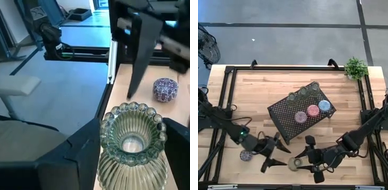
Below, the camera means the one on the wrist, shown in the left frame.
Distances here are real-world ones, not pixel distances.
I'm wondering how far the spot at (128,125) is from the spot at (5,73).
Answer:
252.3 centimeters.
I'm wondering how far the spot at (28,18) is from the spot at (182,50).
Answer:
52.1 centimeters.
I'm wondering how far the spot at (130,132) is from the spot at (38,113).
Answer:
169.3 centimeters.
Between the spot at (182,50) and the spot at (128,125), which is nearer the lens?
Answer:
The spot at (128,125).
How far off is the spot at (28,18) from whoever took this picture?
Answer:
55.9 centimeters.
What's nearer the camera in this picture, the spot at (5,73) or the spot at (38,113)?
Answer:
The spot at (38,113).
is the spot at (99,33) behind the spot at (130,132) depth-wise
Answer:
Yes.
